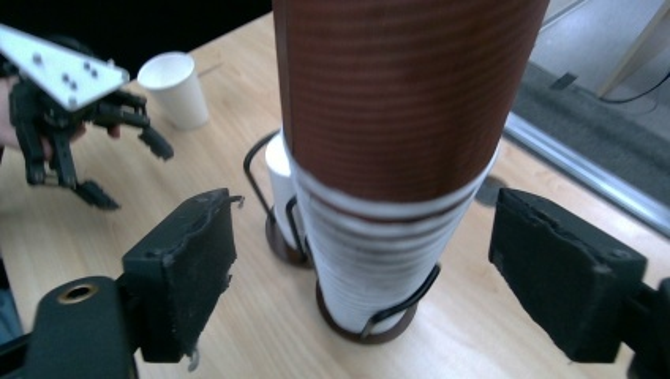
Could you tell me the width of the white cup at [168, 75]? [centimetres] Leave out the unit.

6.3

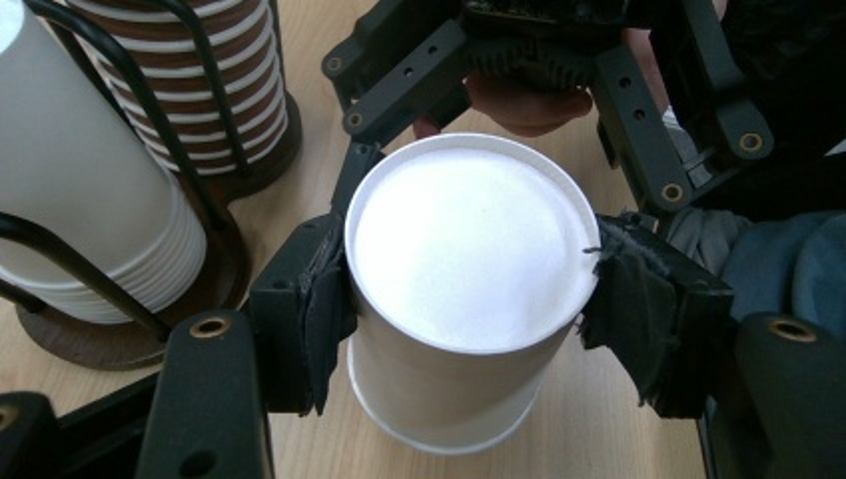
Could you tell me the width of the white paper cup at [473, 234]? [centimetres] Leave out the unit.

4.7

